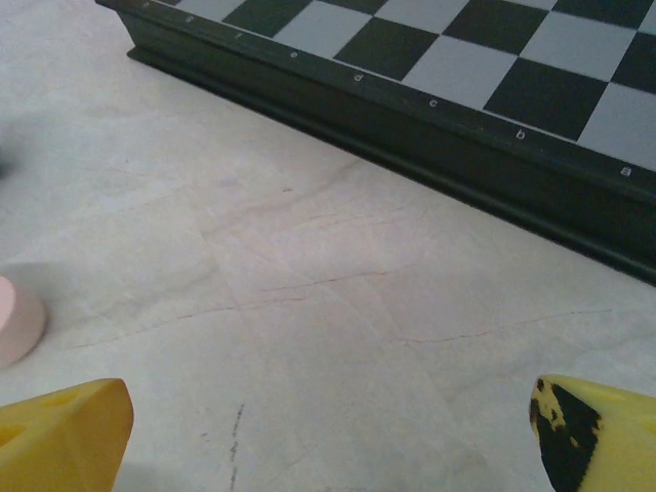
How much must you move, and which ways, to put your fingers on the folded chessboard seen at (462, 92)?
A. 0.060m to the right, 0.055m down, 0.124m forward
B. 0.060m to the left, 0.055m down, 0.124m forward
C. 0.060m to the left, 0.055m up, 0.124m forward
D. 0.060m to the right, 0.055m up, 0.124m forward
=> D
Where is the pink case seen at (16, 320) left-right relative to the gripper fingers, and how far?
A. 0.134m to the right
B. 0.134m to the left
=> B
how far is the pink case in front of gripper along the direction its pointing
A. 0.072m
B. 0.354m
C. 0.208m
D. 0.122m
=> A
